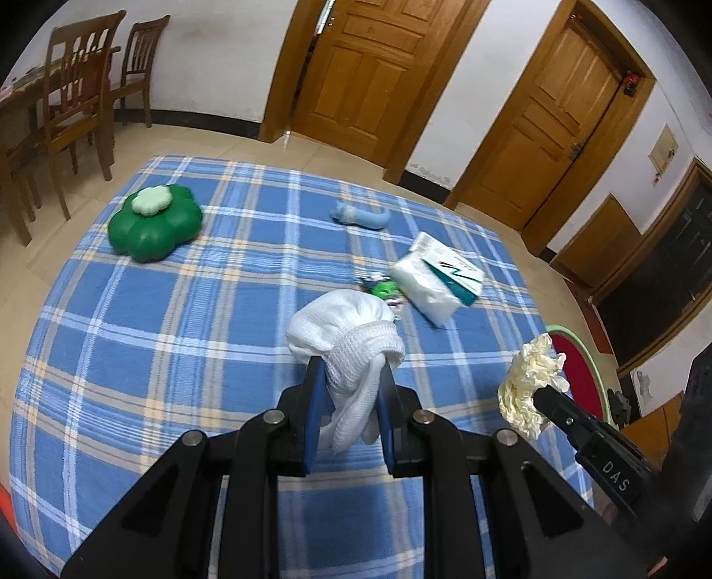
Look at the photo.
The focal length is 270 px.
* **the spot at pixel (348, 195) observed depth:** 33 cm
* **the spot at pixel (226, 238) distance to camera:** 23 cm
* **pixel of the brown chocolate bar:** not found
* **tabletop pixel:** (133, 355)
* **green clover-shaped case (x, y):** (153, 222)
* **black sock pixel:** not in the image
